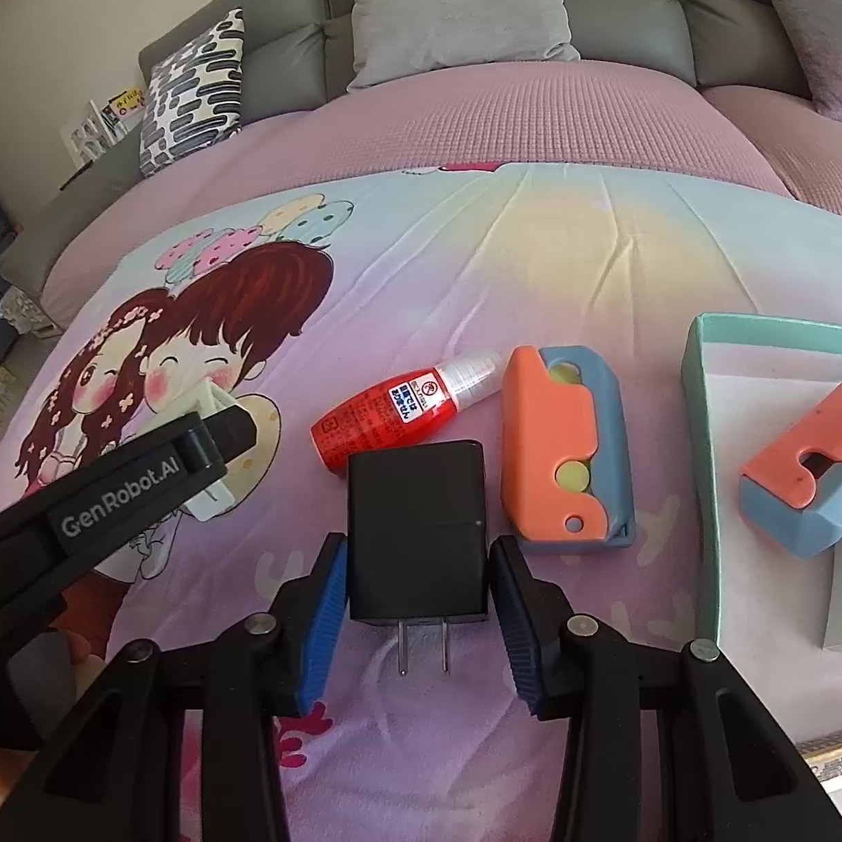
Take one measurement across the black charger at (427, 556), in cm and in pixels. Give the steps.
True size ≈ 3.7 cm
Opposite edges: (349, 558), (487, 556)
Apparent size = √((487 - 349)² + (558 - 556)²) = 138 px
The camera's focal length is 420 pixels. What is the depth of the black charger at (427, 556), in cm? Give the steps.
Distance = focal length · true size / apparent size = 420 · 3.7 / 138 = 11.3 cm
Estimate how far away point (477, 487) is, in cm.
11.6
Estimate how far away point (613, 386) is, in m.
0.129
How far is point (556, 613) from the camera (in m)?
0.081
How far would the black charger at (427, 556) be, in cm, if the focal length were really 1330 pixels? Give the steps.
Distance = focal length · true size / apparent size = 1330 · 3.7 / 138 = 35.7 cm
